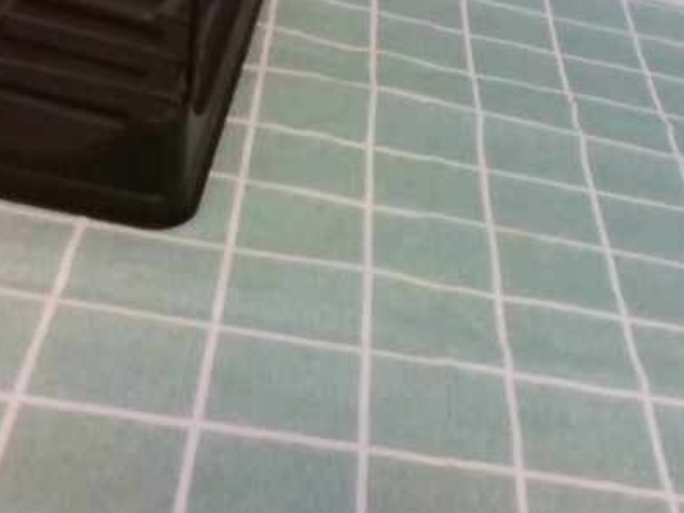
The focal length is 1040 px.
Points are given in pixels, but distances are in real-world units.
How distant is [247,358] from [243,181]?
0.08 meters

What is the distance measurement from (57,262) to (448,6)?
25.6 centimetres

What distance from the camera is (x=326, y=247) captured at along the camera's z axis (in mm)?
347

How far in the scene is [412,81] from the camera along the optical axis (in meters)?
0.44

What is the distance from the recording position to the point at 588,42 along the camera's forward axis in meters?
0.50

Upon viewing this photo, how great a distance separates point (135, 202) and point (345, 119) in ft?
0.35

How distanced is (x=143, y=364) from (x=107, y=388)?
1.3 centimetres

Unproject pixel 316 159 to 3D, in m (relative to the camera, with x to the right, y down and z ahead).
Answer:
(-0.009, -0.036, 0.381)

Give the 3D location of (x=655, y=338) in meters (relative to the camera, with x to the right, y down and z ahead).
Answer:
(0.106, 0.028, 0.348)

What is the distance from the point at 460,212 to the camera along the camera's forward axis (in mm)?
377

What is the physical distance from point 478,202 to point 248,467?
15.3 cm

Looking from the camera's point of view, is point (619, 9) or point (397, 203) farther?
point (619, 9)

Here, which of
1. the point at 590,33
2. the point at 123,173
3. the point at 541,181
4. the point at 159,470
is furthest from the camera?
the point at 590,33

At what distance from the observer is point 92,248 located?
32.3 cm

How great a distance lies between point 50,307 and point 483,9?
0.927ft

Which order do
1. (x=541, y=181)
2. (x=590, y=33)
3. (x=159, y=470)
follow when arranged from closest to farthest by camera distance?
(x=159, y=470), (x=541, y=181), (x=590, y=33)

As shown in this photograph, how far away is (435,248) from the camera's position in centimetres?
35.8

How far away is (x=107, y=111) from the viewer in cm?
33.9

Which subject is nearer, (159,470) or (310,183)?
(159,470)

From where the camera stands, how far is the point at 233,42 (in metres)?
0.40

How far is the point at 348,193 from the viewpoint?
37.1 centimetres

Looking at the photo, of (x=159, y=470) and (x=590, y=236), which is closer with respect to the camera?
(x=159, y=470)

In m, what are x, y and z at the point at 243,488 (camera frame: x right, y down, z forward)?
(-0.025, 0.060, 0.270)
